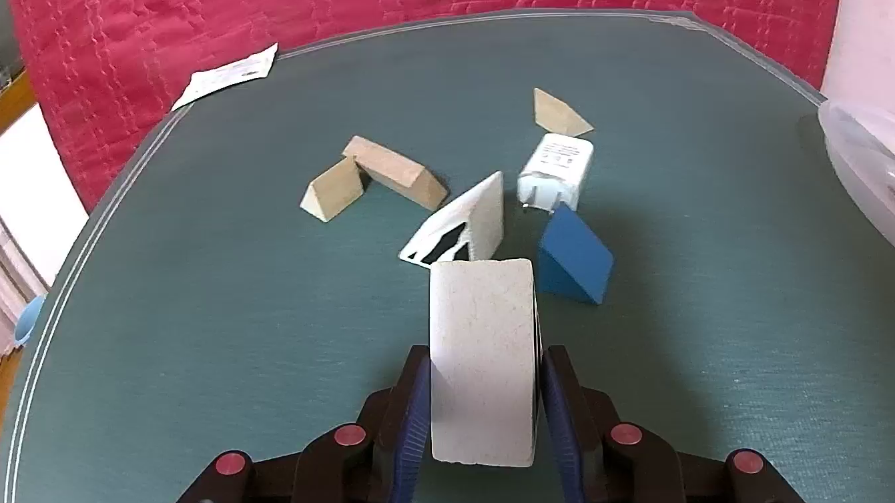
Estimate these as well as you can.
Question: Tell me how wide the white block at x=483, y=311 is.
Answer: 2.9 centimetres.

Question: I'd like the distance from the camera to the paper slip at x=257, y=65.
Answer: 43.0 centimetres.

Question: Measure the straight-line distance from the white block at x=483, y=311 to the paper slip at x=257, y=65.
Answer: 50.8 centimetres.

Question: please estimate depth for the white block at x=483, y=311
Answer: 11.2 centimetres.

